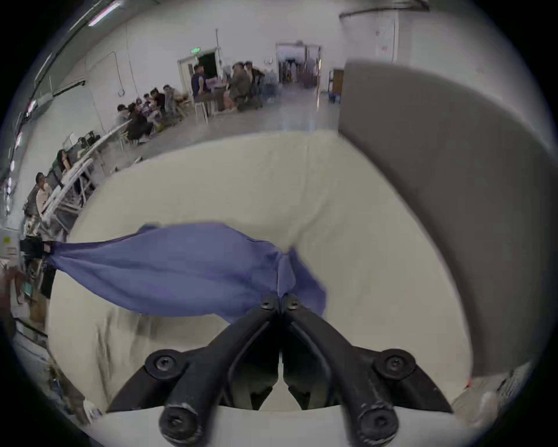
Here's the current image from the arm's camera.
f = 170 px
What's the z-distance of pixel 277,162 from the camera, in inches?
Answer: Its depth is about 26.6 in.
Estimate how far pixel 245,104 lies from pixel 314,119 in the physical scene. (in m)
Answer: I'd say 1.823 m.
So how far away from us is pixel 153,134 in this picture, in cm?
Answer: It's 295.3 cm away.
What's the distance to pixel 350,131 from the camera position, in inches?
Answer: Close to 30.7 in.
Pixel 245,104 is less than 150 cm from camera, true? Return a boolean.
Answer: False
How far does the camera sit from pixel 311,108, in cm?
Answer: 333.5 cm or so.
